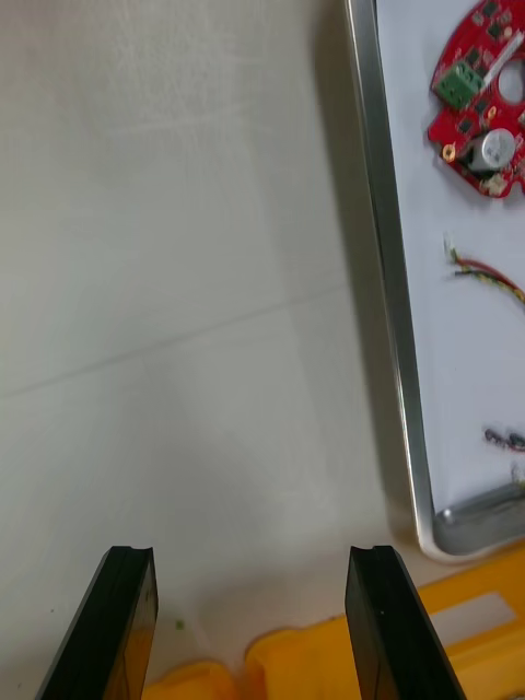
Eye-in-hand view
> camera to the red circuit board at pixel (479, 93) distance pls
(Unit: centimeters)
roughly 19.3 centimeters
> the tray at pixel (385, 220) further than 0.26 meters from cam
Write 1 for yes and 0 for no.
0
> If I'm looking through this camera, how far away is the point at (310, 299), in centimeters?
roughly 22.5 centimeters
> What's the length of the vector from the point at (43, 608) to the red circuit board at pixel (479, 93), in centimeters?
roughly 36.3 centimeters
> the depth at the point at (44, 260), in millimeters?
roughly 194 millimeters
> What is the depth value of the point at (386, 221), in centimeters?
roughly 19.2 centimeters
